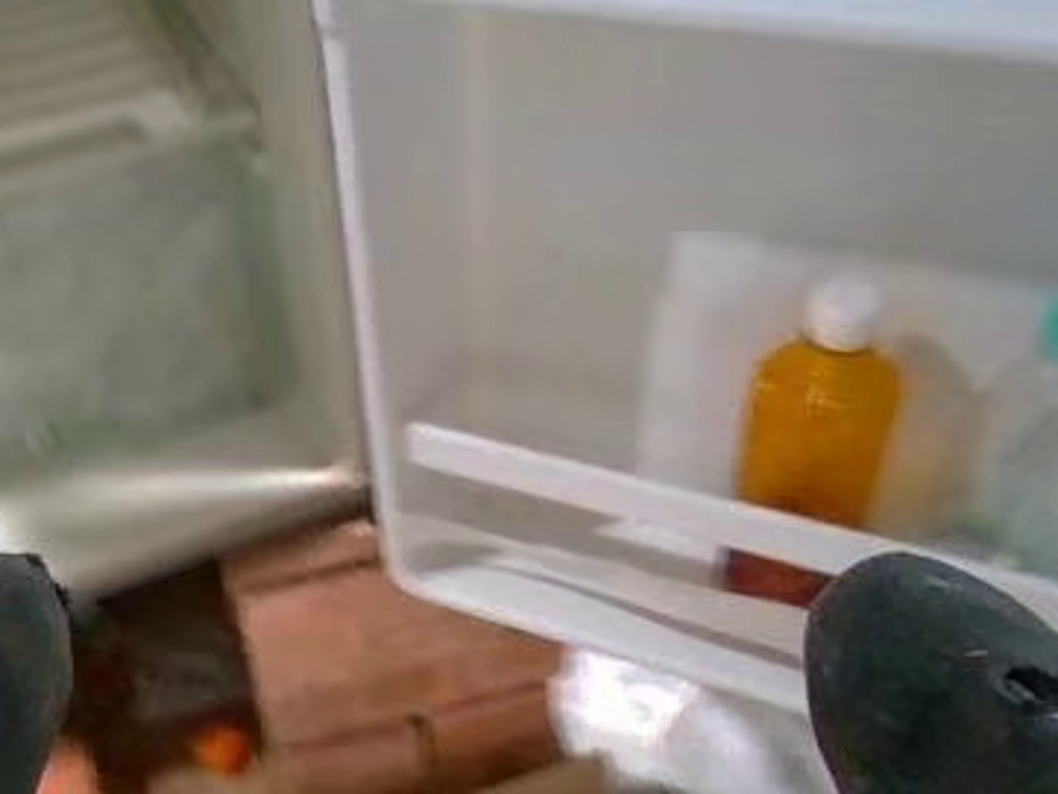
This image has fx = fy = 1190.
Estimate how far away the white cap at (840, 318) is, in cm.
49.9
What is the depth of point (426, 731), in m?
0.832
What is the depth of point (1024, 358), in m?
0.478
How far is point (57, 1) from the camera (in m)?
0.773
